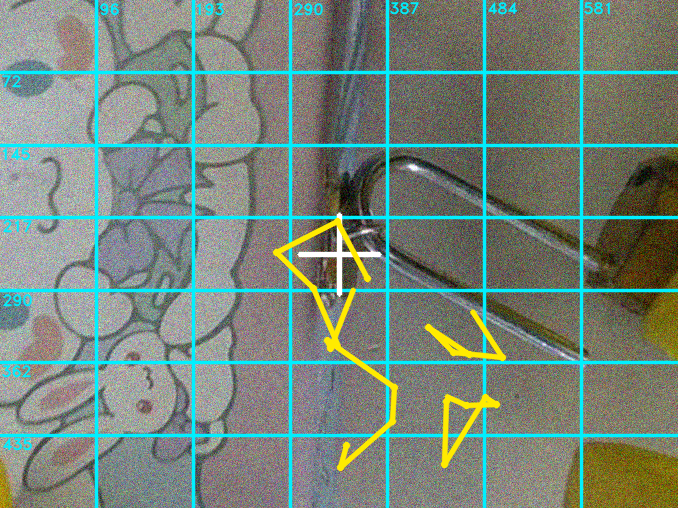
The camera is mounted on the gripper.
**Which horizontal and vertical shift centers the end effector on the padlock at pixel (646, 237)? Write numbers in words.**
Right by sixty-nine millimetres; up by thirteen millimetres

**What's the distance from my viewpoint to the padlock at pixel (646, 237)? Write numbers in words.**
One hundred twenty-nine millimetres

